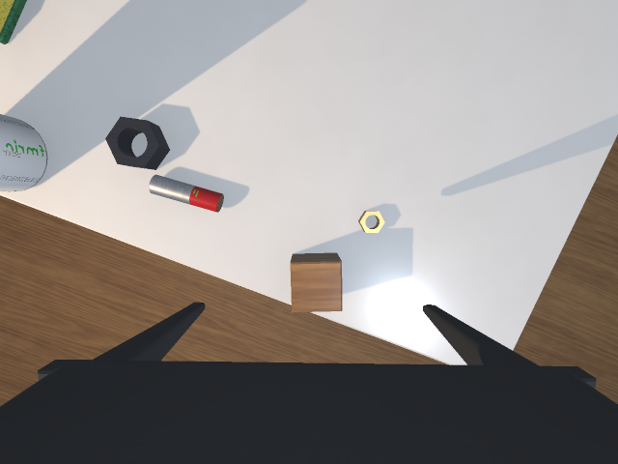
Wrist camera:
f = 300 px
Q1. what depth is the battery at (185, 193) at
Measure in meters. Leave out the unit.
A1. 0.214

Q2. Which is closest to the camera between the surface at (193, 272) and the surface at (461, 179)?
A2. surface at (461, 179)

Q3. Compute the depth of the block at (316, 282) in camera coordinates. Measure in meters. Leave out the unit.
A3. 0.201

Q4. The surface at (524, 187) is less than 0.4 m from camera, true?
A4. yep

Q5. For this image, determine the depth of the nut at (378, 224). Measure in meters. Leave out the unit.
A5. 0.226

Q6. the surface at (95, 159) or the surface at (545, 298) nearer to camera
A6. surface at (95, 159)

